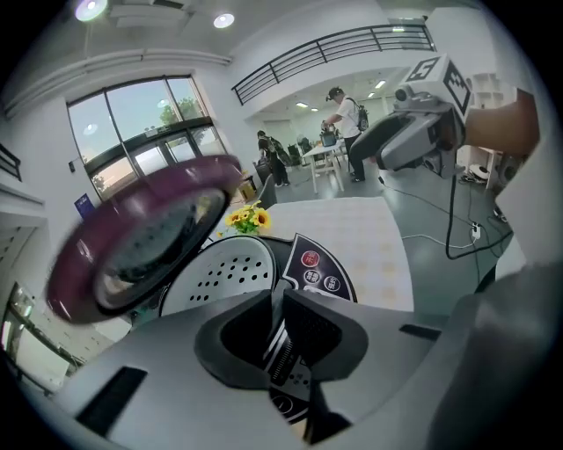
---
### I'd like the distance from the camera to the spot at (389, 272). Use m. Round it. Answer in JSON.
{"answer_m": 0.3}

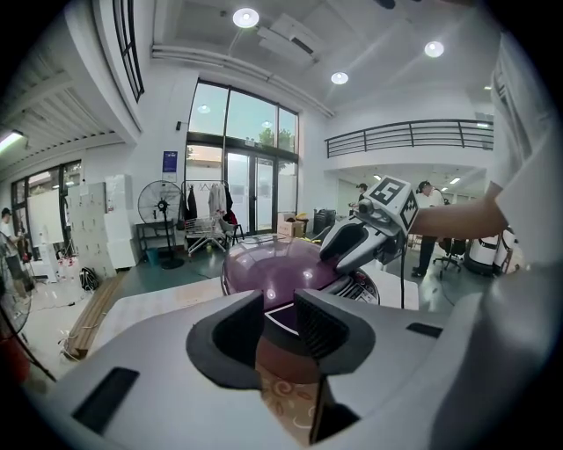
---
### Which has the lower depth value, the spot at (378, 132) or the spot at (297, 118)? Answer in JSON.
{"answer": "spot at (378, 132)"}

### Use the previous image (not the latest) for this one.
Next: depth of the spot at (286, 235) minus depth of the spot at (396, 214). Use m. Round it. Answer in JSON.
{"answer_m": -0.8}

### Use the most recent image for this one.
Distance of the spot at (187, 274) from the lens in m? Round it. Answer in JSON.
{"answer_m": 1.7}

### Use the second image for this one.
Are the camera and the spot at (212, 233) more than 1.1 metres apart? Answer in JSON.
{"answer": true}

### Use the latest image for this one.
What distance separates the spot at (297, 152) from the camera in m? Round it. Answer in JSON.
{"answer_m": 4.3}

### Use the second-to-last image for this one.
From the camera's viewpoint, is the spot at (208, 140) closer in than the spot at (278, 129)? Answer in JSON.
{"answer": true}

